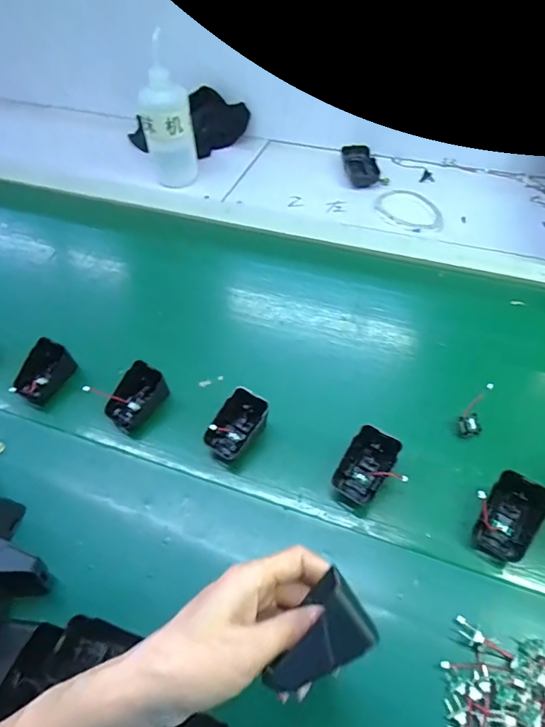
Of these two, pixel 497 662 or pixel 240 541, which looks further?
pixel 240 541

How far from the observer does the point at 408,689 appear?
334mm

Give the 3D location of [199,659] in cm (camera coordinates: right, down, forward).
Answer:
(-3.8, 15.5, 23.9)

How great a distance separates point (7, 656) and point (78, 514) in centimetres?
12.2

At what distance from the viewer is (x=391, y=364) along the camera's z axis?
553mm

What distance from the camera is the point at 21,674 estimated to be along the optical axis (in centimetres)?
31.6

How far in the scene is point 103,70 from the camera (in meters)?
1.233

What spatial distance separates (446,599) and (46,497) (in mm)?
377

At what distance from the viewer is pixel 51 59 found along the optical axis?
3.874 feet

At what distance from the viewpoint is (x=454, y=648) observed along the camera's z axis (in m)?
0.346

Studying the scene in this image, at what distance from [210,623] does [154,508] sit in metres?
0.192

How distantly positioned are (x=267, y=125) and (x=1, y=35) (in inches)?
29.17

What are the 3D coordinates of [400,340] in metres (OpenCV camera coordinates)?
(0.159, -0.028, 0.565)

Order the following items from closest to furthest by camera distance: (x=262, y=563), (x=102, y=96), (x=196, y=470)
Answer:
(x=262, y=563)
(x=196, y=470)
(x=102, y=96)

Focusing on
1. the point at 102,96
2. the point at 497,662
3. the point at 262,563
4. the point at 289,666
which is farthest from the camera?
the point at 102,96

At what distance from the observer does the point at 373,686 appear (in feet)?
1.107

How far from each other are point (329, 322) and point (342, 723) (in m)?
0.403

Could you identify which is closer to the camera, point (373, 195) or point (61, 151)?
point (373, 195)

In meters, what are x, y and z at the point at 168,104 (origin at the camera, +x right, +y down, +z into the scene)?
(-0.164, -0.410, 0.724)

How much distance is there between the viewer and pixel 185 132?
29.91 inches

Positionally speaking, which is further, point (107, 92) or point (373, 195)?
point (107, 92)

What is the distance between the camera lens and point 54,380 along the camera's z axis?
521 millimetres

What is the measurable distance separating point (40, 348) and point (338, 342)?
0.350 m
